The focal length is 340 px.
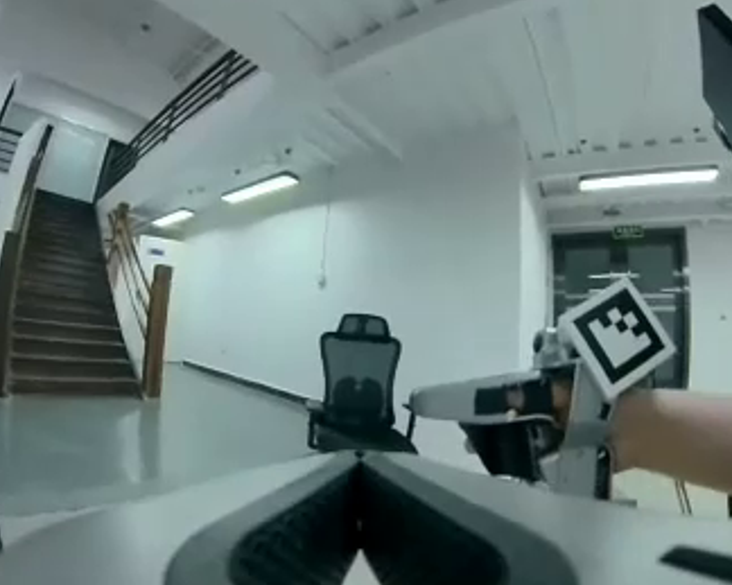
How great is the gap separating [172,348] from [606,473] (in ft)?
19.244

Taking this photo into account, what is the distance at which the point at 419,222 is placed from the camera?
2885mm

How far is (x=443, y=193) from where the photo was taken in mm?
2785

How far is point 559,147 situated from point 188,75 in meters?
6.260

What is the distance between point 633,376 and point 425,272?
262.6cm

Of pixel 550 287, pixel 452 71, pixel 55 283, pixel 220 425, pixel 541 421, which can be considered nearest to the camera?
pixel 541 421

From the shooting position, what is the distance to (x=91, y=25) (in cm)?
391.0

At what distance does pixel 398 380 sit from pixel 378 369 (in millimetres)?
809

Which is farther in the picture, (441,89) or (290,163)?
(290,163)

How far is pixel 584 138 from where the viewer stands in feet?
8.458

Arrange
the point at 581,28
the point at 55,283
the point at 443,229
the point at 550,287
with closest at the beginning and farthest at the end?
the point at 581,28 → the point at 443,229 → the point at 55,283 → the point at 550,287

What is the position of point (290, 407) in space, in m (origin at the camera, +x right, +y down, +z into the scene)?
(-0.743, 1.139, 3.227)

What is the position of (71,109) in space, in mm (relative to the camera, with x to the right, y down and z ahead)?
(-6325, -3941, 5434)

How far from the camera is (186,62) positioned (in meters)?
5.049

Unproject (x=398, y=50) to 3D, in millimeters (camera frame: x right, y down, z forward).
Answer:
(188, -1371, 1695)

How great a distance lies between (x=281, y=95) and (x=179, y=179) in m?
2.391

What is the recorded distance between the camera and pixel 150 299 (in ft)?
9.646

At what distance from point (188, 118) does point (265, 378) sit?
313.2 cm

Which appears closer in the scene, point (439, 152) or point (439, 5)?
point (439, 5)

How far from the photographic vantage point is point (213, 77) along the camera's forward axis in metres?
3.311

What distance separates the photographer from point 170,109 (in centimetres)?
408.0

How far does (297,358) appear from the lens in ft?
11.594

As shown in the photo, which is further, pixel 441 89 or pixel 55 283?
pixel 55 283
